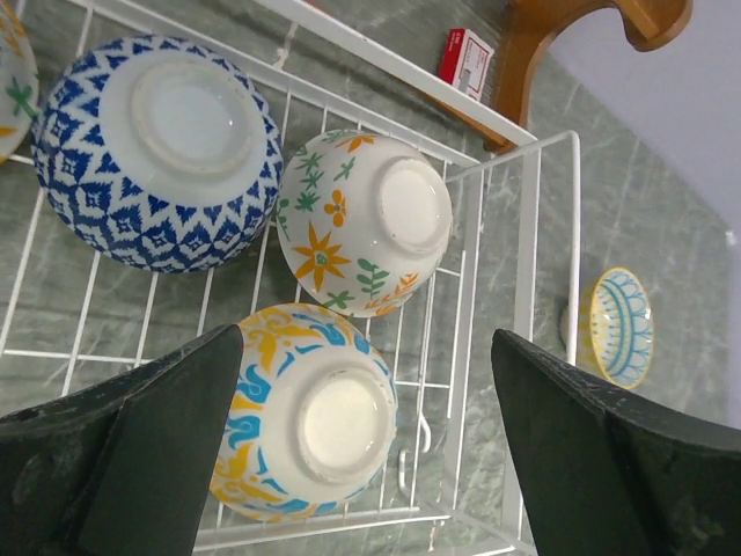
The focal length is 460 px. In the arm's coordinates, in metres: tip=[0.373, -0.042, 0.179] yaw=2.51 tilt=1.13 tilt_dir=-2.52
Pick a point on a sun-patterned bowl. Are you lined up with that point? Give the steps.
Sun-patterned bowl: at (309, 433)
Where the gripper would land if lowered vertically: (280, 342)
Gap right in the image ≈ 0.010 m
Gap up in the image ≈ -0.041 m
Image right, in the arm's axes = (cos(yaw), sin(yaw)) = (cos(2.51), sin(2.51)) = (-0.807, 0.590)
Image up, in the arm's axes = (-sin(yaw), cos(yaw)) = (-0.590, -0.807)
Move = gap right * image right + gap up * image up = 0.010 * (-0.807, 0.590) + (-0.041) * (-0.590, -0.807) = (0.016, 0.039) m
Target = tip + move = (0.373, -0.042) + (0.016, 0.039) = (0.389, -0.003) m
Length of the move = sqrt(0.016^2 + 0.039^2) = 0.042 m
Lined up (within 0.02 m)? 0.042 >= 0.02, so no
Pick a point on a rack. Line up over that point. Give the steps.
Rack: at (294, 89)
Where the gripper would land if lowered vertically: (280, 342)
Gap right in the image ≈ 0.032 m
Gap up in the image ≈ 0.181 m
Image right, in the arm's axes = (cos(yaw), sin(yaw)) = (cos(2.51), sin(2.51)) = (-0.807, 0.590)
Image up, in the arm's axes = (-sin(yaw), cos(yaw)) = (-0.590, -0.807)
Move = gap right * image right + gap up * image up = 0.032 * (-0.807, 0.590) + 0.181 * (-0.590, -0.807) = (-0.133, -0.127) m
Target = tip + move = (0.373, -0.042) + (-0.133, -0.127) = (0.240, -0.169) m
Length of the move = sqrt((-0.133)^2 + (-0.127)^2) = 0.184 m
Lined up before the move (within 0.02 m)? 0.184 >= 0.02, so no
